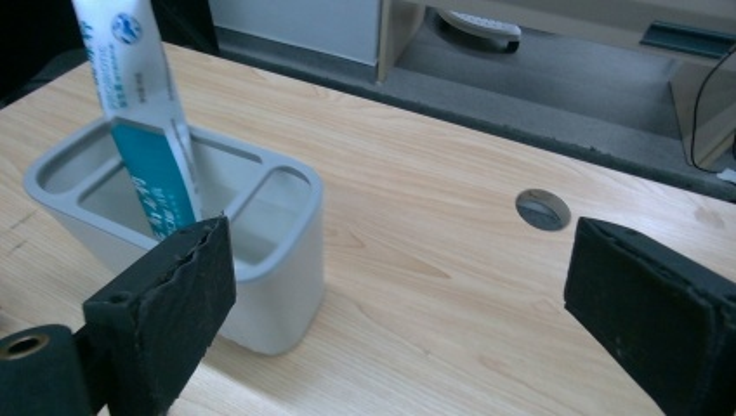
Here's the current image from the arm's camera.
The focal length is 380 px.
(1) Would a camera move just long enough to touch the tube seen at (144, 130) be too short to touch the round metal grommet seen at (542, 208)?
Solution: yes
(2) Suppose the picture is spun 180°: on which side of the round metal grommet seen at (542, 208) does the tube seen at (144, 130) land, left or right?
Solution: right
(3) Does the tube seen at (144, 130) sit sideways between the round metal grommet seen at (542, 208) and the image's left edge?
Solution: yes
